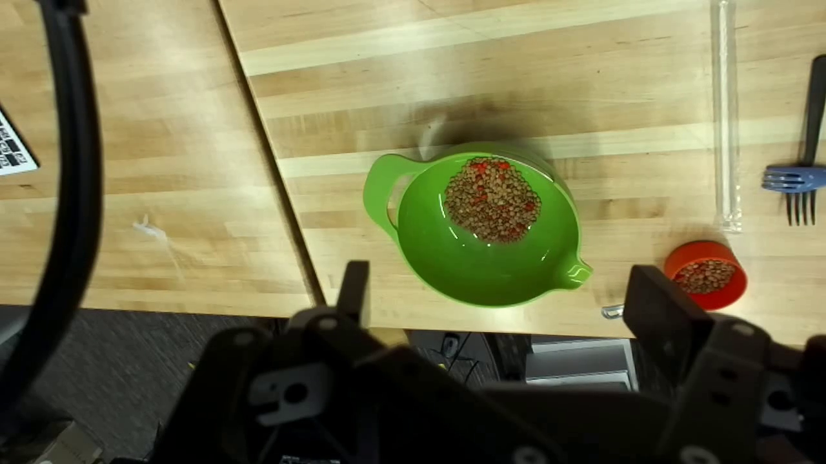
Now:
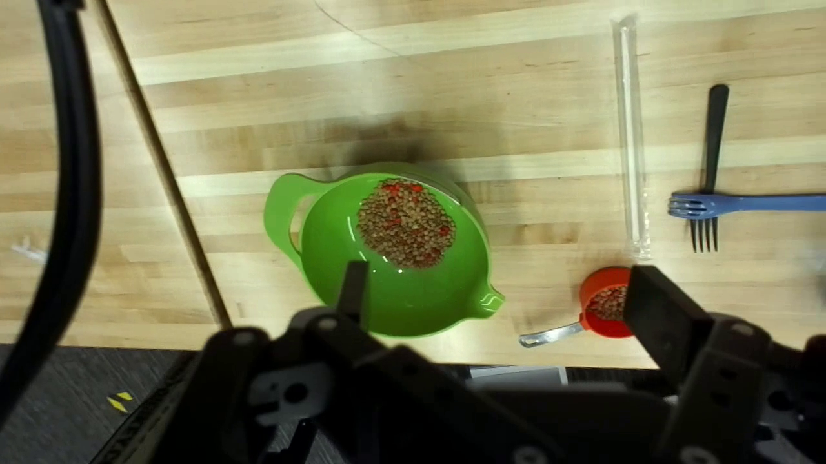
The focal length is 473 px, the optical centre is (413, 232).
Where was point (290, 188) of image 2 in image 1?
[389, 168]
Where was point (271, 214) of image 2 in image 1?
[371, 192]
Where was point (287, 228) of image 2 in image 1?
[385, 205]
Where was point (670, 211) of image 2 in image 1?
[763, 185]
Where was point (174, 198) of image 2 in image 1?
[274, 178]
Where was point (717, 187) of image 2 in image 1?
[817, 159]
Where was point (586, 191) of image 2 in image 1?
[675, 166]
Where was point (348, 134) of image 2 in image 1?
[437, 115]
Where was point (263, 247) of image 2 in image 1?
[355, 223]
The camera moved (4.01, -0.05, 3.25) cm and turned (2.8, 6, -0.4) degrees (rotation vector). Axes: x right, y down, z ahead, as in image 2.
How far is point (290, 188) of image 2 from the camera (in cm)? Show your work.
Same point in image 1: (389, 168)
Lens distortion: small
Without the rotation = (389, 168) rotated by (-2.8, -6, 0.4) degrees = (340, 191)
Parallax in x = 340 - 290 = 50 px
Pixels from centre = 340 - 413 = -73 px
Depth = (focal length * move right - pixels from centre * move ahead) / parallax = (473 * 4.01 - (-73) * 3.25) / 50 = (1896.73 - (-237.25)) / 50 = 2133.98 / 50 = 42.7 cm
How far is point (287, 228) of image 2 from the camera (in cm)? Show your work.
Same point in image 1: (385, 205)
Lens distortion: small
Without the rotation = (385, 205) rotated by (-2.8, -6, 0.4) degrees = (335, 228)
Parallax in x = 335 - 287 = 48 px
Pixels from centre = 335 - 413 = -78 px
Depth = (focal length * move right - pixels from centre * move ahead) / parallax = (473 * 4.01 - (-78) * 3.25) / 48 = (1896.73 - (-253.5)) / 48 = 2150.23 / 48 = 44.8 cm
